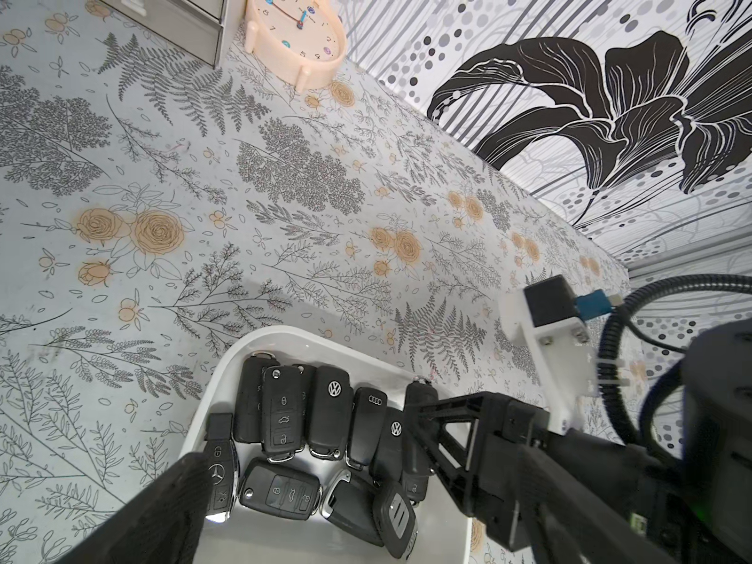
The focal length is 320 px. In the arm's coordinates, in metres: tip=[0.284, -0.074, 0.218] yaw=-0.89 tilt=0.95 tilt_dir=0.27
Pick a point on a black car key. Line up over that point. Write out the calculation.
Black car key: at (280, 490)
Spot straight below the gripper: (239, 434)
Error right in the image: about 0.038 m
Error up in the image: about -0.041 m
Image right, in the arm's axes = (cos(yaw), sin(yaw)) = (cos(-0.89), sin(-0.89)) = (0.629, -0.777)
Image up, in the arm's axes = (-sin(yaw), cos(yaw)) = (0.777, 0.629)
Move = error right * image right + error up * image up = 0.038 * (0.629, -0.777) + (-0.041) * (0.777, 0.629) = (-0.008, -0.055) m
New position = tip + move = (0.284, -0.074) + (-0.008, -0.055) = (0.276, -0.129) m
Length of the move = sqrt((-0.008)^2 + (-0.055)^2) = 0.056 m
Lined up before moving (within 0.02 m)? 0.056 >= 0.02, so no
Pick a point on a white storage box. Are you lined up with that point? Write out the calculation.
White storage box: at (255, 537)
Spot straight below the gripper: (239, 434)
Error right in the image: about 0.025 m
Error up in the image: about -0.074 m
Image right, in the arm's axes = (cos(yaw), sin(yaw)) = (cos(-0.89), sin(-0.89)) = (0.629, -0.777)
Image up, in the arm's axes = (-sin(yaw), cos(yaw)) = (0.777, 0.629)
Move = error right * image right + error up * image up = 0.025 * (0.629, -0.777) + (-0.074) * (0.777, 0.629) = (-0.042, -0.066) m
New position = tip + move = (0.284, -0.074) + (-0.042, -0.066) = (0.242, -0.140) m
Length of the move = sqrt((-0.042)^2 + (-0.066)^2) = 0.078 m
Lined up (within 0.02 m)? 0.078 >= 0.02, so no
